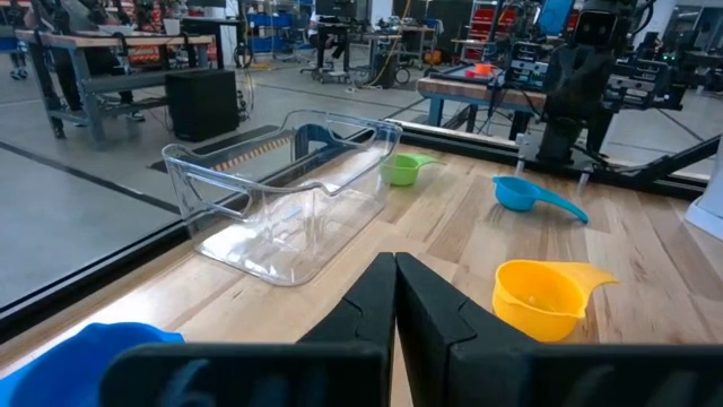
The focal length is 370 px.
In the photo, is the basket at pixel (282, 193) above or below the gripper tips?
Above
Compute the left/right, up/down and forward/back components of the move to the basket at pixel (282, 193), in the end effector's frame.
Left: 0.079 m / down: 0.039 m / forward: 0.195 m
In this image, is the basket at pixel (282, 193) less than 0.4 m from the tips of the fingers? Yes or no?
Yes
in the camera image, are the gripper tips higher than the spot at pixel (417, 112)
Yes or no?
No
